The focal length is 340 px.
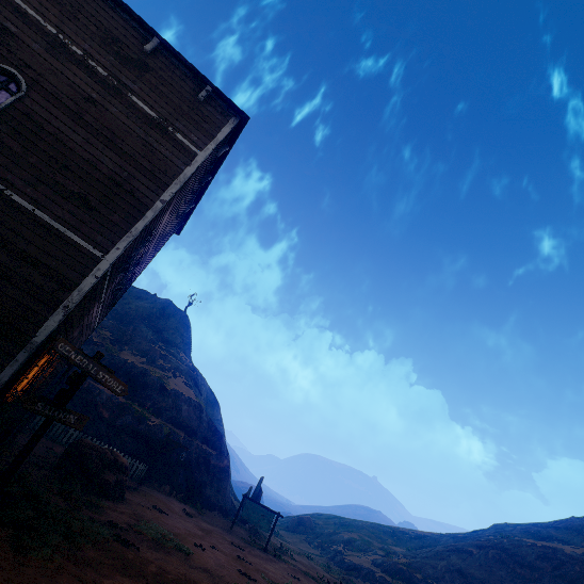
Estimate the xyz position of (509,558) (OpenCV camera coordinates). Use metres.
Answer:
(19.77, 24.40, 31.51)

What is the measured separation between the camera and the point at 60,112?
302 inches

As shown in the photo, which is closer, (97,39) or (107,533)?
(107,533)

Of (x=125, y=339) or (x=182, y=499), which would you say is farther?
(x=125, y=339)

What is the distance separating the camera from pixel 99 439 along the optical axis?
19.8 metres

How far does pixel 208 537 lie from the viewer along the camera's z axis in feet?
48.5

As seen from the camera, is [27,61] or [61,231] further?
[27,61]

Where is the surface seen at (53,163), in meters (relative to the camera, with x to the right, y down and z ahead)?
(-5.23, -2.80, 7.29)

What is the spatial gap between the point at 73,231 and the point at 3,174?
1.66 metres

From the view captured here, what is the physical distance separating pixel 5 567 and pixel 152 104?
9938 mm

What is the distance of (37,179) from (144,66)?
4.51m

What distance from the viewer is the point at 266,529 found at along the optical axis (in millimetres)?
21396

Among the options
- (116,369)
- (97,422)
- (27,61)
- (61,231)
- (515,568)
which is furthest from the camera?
(515,568)

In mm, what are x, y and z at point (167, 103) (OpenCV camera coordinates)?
(-3408, -5108, 9259)

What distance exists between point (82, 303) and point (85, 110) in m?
4.59

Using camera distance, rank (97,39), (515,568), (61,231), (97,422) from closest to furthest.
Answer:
(61,231), (97,39), (97,422), (515,568)

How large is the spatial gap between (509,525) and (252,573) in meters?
57.8

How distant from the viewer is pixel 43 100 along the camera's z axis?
754cm

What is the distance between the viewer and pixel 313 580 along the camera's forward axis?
19619 mm

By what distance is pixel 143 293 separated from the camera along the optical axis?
53.2 meters

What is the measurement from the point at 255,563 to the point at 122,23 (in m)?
20.5

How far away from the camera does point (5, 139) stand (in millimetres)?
6920

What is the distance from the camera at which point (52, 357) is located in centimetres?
885
